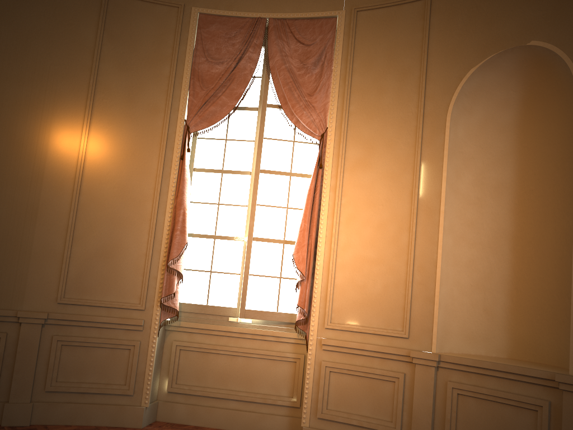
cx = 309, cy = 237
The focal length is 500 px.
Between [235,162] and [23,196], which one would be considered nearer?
[23,196]

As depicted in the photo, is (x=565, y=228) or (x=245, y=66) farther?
(x=245, y=66)

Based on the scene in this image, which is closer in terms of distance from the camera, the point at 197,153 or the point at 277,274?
the point at 277,274

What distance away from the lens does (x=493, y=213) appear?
12.9ft

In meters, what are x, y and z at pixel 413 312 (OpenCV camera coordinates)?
(0.79, 0.57, 3.78)

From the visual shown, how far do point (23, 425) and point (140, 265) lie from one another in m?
1.52

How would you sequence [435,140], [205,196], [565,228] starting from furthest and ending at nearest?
1. [205,196]
2. [435,140]
3. [565,228]

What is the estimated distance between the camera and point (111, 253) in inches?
168

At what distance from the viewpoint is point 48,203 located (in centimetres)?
415

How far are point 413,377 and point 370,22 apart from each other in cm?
299

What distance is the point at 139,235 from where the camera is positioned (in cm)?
432

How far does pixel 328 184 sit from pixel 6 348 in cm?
292

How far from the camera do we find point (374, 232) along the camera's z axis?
4.03 metres

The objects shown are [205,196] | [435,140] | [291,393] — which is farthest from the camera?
[205,196]

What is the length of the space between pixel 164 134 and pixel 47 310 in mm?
1779

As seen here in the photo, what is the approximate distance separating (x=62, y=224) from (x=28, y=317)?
0.79m

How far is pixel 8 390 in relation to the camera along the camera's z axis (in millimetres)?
3942

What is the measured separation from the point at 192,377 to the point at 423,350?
2.08 m

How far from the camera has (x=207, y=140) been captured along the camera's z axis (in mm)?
4715

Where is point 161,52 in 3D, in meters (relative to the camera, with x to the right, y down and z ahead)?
(-1.35, -1.69, 4.52)

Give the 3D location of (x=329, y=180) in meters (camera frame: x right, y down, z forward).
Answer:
(0.17, -0.50, 4.24)

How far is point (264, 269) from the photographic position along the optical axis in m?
4.41

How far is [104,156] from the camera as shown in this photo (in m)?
4.32
